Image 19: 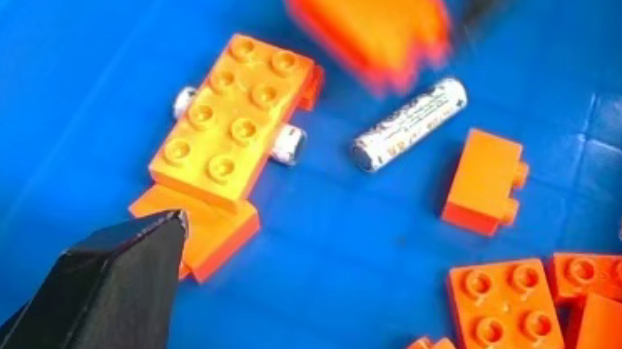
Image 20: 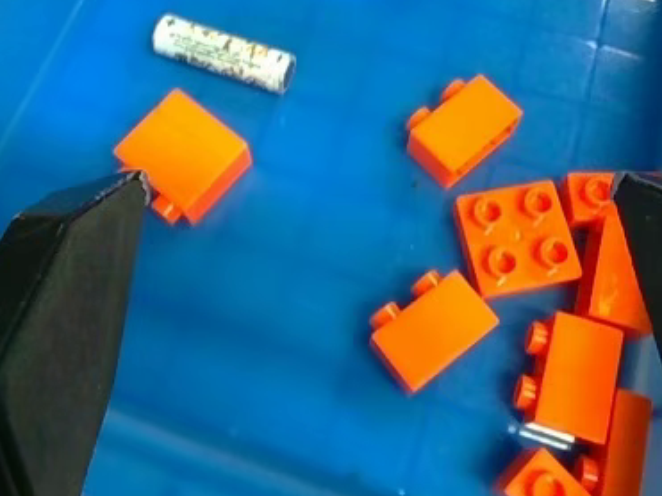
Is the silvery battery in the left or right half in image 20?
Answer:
left
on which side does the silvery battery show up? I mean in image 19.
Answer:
right
